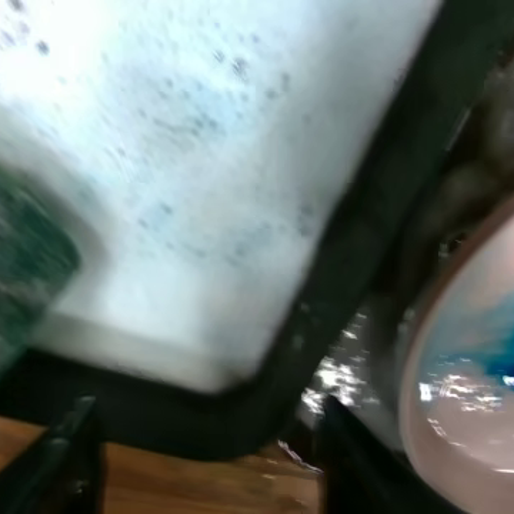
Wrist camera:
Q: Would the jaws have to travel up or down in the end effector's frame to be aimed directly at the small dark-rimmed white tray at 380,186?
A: up
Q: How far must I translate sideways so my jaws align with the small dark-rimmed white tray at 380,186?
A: 5.9 cm right
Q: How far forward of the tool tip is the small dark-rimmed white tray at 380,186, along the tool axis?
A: ~8.3 cm
